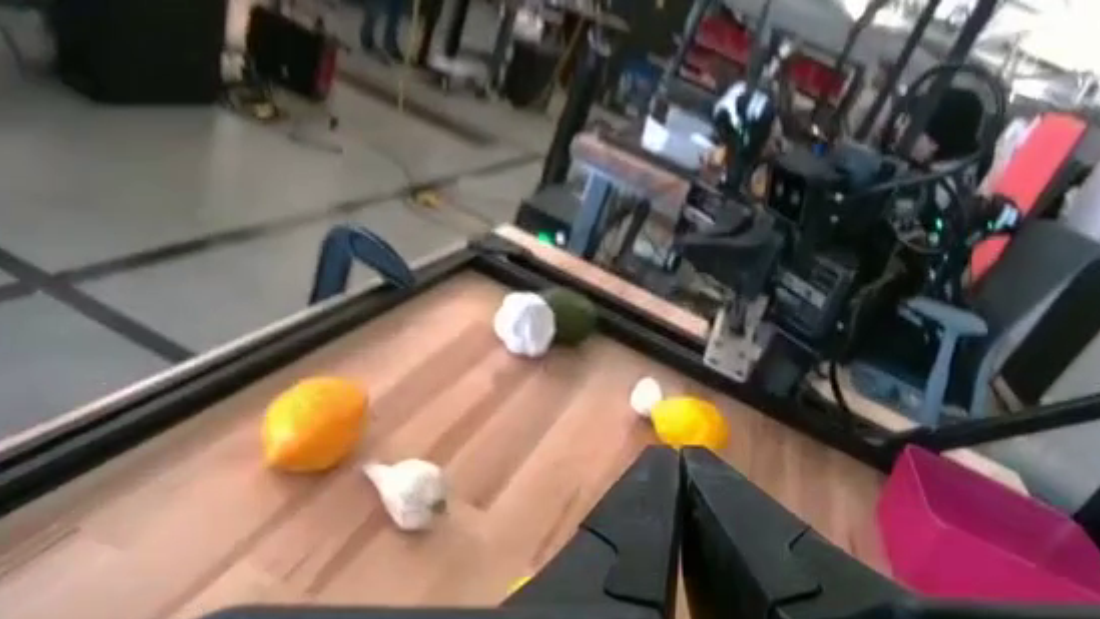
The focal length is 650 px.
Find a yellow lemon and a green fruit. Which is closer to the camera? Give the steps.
Yellow lemon: at (313, 421), depth ≈ 37.8 cm
Green fruit: at (572, 307), depth ≈ 65.1 cm
Compare the depths: 37.8 < 65.1
Answer: yellow lemon
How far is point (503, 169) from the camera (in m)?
4.38
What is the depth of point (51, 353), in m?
1.56
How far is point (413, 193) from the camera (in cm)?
340.6
